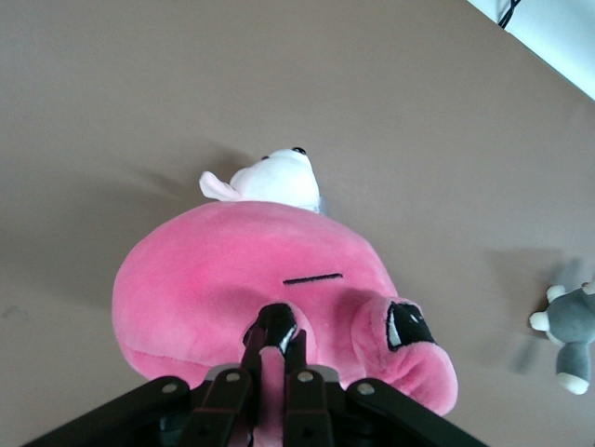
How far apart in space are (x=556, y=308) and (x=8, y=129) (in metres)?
0.943

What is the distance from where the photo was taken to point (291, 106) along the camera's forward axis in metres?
0.510

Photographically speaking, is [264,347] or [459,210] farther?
[459,210]

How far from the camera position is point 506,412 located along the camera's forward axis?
0.765 m

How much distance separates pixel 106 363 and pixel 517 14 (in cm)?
84.3

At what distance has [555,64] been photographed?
650mm

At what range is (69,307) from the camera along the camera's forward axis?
18.02 inches

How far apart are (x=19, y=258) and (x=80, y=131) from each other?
0.557 feet

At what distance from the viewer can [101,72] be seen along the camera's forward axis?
0.429 metres

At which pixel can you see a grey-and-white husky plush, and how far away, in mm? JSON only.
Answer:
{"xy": [574, 335], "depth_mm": 695}

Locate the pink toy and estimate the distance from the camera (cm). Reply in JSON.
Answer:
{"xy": [251, 279], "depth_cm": 19.0}

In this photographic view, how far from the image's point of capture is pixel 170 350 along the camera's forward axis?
0.178 meters

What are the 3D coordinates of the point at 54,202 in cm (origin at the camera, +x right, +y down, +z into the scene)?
(-29.9, -3.0, 43.4)

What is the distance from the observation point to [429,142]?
1.950 ft

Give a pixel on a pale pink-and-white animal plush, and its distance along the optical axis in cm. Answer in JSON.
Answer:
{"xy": [270, 179], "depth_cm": 36.5}

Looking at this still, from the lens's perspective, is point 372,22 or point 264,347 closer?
point 264,347

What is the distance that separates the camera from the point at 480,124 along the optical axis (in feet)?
2.039

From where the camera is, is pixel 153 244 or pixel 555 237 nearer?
pixel 153 244

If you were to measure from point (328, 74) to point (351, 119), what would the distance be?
0.238 ft

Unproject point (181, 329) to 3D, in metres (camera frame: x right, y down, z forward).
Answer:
(-0.059, 0.051, 0.180)
